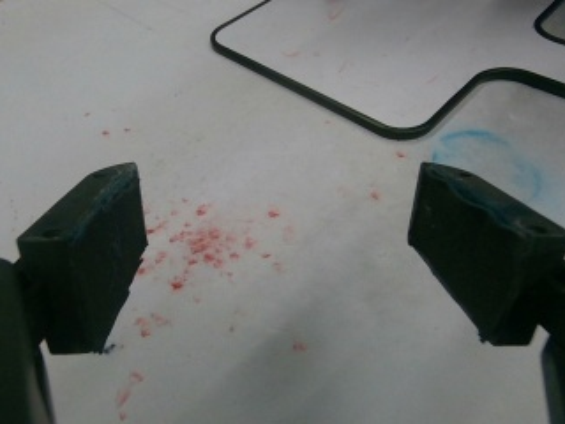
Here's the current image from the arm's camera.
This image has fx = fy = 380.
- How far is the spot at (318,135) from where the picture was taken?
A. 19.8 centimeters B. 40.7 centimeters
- A
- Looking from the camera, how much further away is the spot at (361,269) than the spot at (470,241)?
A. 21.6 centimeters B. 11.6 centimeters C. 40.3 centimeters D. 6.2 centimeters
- D
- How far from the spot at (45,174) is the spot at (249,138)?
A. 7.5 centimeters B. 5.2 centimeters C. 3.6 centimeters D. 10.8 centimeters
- D
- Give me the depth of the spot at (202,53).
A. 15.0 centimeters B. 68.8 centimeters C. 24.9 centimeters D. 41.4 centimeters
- C
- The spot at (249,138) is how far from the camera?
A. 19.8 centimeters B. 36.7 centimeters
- A
